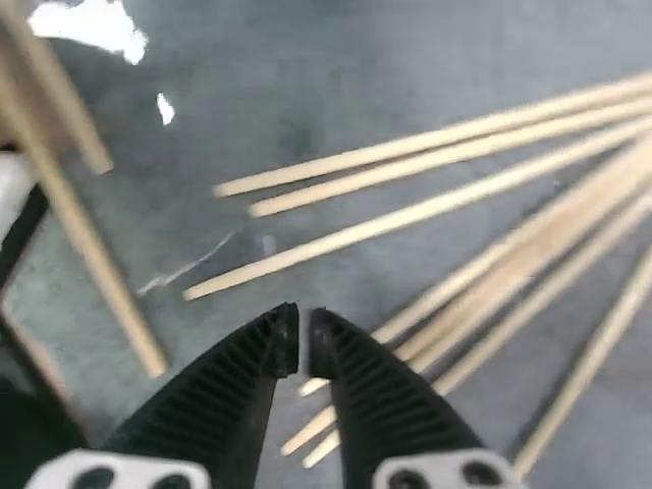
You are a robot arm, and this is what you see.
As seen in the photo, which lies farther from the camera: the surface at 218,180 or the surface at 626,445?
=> The surface at 626,445 is the farther one.
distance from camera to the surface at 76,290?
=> It's 0.171 m away.
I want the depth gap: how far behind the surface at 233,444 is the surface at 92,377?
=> 0.097 m farther.
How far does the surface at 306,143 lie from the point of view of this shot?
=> 0.165 m or so.
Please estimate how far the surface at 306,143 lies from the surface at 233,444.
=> It comes to 0.110 m.
